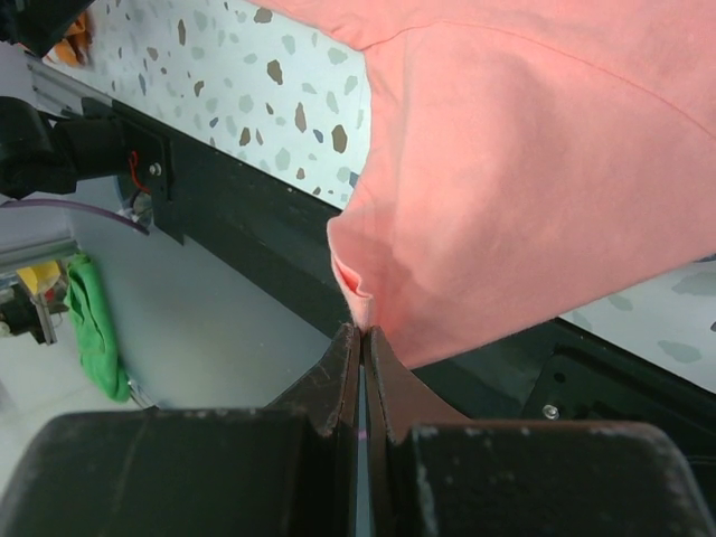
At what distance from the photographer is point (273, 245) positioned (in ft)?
1.282

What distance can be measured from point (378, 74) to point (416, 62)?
0.103 ft

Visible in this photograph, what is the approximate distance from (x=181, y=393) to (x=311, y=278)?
1.397ft

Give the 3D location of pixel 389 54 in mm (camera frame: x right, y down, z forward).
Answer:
(13, -128, 253)

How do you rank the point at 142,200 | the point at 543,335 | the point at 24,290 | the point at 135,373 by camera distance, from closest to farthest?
the point at 543,335, the point at 142,200, the point at 135,373, the point at 24,290

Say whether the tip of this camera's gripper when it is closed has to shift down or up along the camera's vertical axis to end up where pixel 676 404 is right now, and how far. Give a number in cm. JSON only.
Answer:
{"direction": "down", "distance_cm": 4.6}

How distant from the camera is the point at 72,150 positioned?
1.462ft

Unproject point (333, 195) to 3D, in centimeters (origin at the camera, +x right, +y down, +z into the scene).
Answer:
(-2.4, -5.9, 32.6)

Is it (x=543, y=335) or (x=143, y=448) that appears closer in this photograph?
(x=143, y=448)

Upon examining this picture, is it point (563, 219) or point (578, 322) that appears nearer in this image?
point (563, 219)

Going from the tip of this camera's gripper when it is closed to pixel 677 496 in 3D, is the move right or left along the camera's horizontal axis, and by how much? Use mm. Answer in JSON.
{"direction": "right", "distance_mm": 22}

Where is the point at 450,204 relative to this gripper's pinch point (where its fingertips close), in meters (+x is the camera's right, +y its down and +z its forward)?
(0.047, -0.057, 0.092)

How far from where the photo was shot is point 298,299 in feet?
1.281

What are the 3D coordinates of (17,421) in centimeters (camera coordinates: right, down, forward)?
(-192.8, 80.4, 239.7)

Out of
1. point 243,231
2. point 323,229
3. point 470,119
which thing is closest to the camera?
point 470,119

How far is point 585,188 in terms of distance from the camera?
20.2 cm

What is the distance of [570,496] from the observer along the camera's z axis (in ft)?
0.096

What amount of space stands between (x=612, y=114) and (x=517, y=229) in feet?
0.214

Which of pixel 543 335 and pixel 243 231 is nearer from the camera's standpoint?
pixel 543 335

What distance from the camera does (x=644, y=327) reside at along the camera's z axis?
0.217m

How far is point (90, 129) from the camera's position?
46.2 centimetres

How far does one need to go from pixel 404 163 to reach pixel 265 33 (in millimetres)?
159

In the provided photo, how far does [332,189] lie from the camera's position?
32.5 cm

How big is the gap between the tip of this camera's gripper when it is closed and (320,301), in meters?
0.224

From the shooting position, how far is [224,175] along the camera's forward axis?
1.339 ft

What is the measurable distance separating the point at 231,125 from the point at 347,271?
279mm

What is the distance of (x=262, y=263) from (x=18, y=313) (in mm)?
1501
